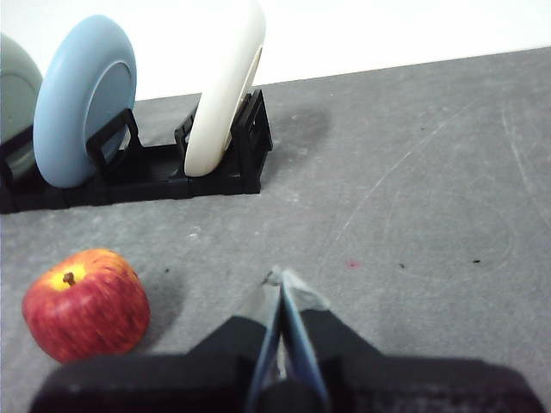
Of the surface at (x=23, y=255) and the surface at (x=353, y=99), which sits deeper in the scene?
the surface at (x=353, y=99)

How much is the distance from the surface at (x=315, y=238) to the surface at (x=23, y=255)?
approx. 294 mm

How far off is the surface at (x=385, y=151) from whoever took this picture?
approx. 448 mm

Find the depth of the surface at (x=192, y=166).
approx. 380 mm

